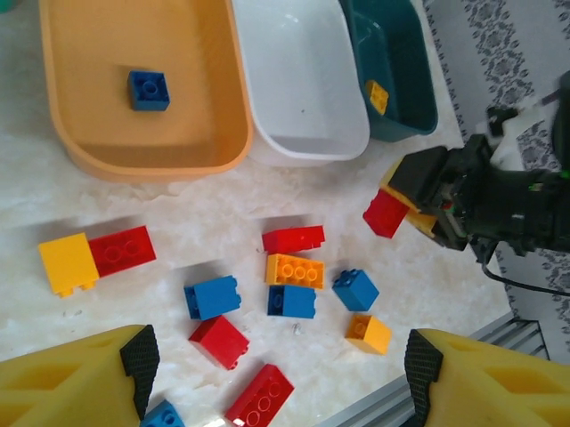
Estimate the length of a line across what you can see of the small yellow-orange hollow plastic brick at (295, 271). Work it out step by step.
True size ≈ 3.0 cm
Edge pixels: (294, 285), (297, 257)
Apparent size = √((297 − 294)² + (285 − 257)²) = 28 px
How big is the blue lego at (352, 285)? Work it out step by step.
True size ≈ 5.1 cm
Edge pixels: (342, 272), (369, 307)
Apparent size = √((369 − 342)² + (307 − 272)²) = 44 px
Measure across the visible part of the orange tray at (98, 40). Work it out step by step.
True size ≈ 16.4 cm
Edge pixels: (48, 92), (245, 86)
Apparent size = √((245 − 48)² + (92 − 86)²) = 197 px
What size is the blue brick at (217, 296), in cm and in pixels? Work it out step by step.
True size ≈ 4.6 cm
Edge pixels: (188, 304), (236, 292)
Apparent size = √((236 − 188)² + (304 − 292)²) = 49 px
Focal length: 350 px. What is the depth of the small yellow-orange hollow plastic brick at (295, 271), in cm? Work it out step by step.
Depth = focal length × true size ÷ apparent size = 350 × 3.0 ÷ 28 = 37.5 cm
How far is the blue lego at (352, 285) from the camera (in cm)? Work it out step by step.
Depth = focal length × true size ÷ apparent size = 350 × 5.1 ÷ 44 = 40.6 cm
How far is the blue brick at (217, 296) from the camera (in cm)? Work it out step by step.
Depth = focal length × true size ÷ apparent size = 350 × 4.6 ÷ 49 = 32.9 cm
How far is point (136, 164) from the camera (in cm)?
32.9
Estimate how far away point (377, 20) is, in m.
0.574
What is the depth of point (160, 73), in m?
0.336
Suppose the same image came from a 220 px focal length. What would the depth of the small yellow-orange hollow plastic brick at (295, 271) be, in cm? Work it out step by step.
Depth = focal length × true size ÷ apparent size = 220 × 3.0 ÷ 28 = 23.6 cm
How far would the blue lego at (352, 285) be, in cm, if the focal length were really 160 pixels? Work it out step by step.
Depth = focal length × true size ÷ apparent size = 160 × 5.1 ÷ 44 = 18.5 cm
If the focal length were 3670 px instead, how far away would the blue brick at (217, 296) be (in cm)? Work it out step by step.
Depth = focal length × true size ÷ apparent size = 3670 × 4.6 ÷ 49 = 344.5 cm
